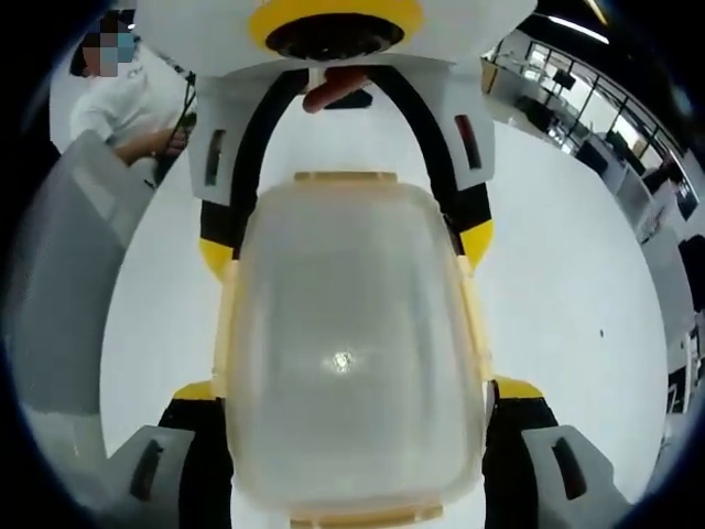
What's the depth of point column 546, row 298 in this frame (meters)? It's about 0.184 meters away.
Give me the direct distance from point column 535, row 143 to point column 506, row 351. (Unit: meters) That's roughly 0.554 meters.
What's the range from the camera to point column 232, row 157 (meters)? Around 0.075 meters.
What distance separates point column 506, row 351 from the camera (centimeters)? 15.8 centimeters or so.
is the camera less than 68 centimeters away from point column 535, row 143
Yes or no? yes
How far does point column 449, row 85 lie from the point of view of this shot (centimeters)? Around 6.1 centimeters.
